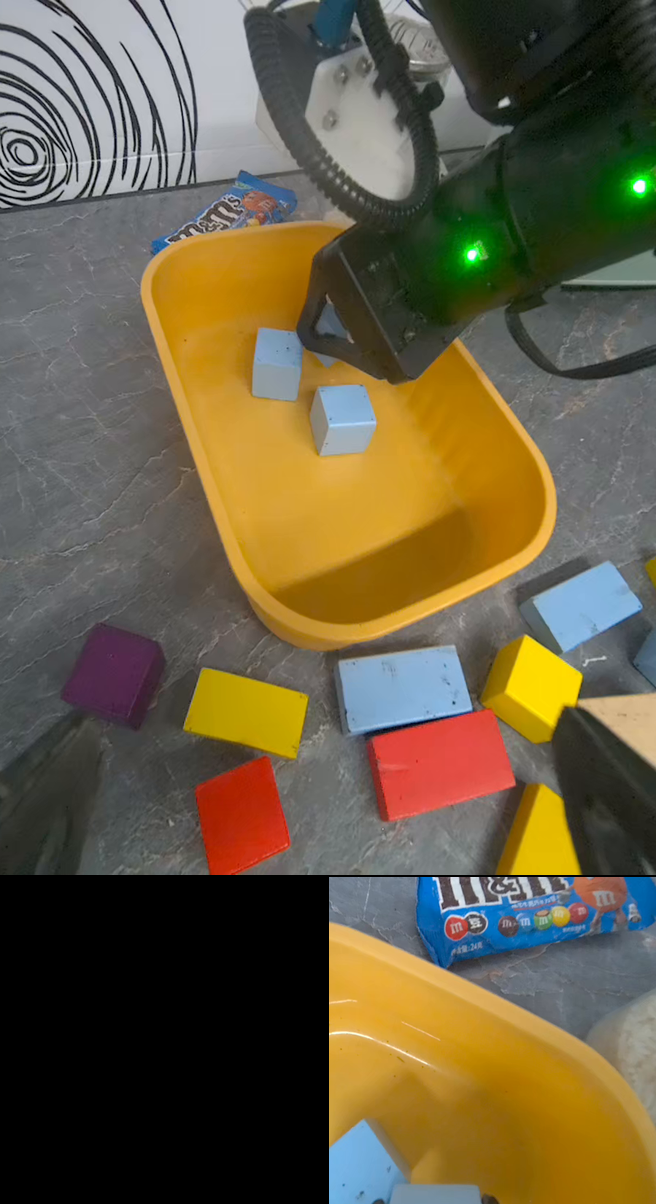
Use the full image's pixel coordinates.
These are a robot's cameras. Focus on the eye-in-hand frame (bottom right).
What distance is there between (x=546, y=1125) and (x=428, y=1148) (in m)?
0.06

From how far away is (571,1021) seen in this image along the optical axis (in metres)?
0.17

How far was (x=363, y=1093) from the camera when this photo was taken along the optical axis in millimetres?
124

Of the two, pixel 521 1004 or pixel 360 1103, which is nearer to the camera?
pixel 360 1103

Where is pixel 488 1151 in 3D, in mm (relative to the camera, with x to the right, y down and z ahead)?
(-3, 50, 134)

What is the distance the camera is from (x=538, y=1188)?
5.20 inches

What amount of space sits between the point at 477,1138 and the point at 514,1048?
0.06m

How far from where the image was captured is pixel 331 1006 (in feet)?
0.38

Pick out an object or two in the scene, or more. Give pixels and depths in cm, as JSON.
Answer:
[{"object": "candy packet", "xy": [537, 894], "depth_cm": 16.7}]

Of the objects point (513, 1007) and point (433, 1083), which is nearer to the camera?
point (513, 1007)

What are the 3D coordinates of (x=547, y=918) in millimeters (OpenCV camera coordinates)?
(27, -61, 162)

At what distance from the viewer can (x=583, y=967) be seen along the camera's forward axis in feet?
0.58

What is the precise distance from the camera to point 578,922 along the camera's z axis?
0.549 feet

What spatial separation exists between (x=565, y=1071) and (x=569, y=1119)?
0.03 metres

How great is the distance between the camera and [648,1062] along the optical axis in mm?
128

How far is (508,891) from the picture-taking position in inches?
6.42

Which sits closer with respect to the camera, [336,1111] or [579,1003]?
[336,1111]

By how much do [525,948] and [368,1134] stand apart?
0.420 feet
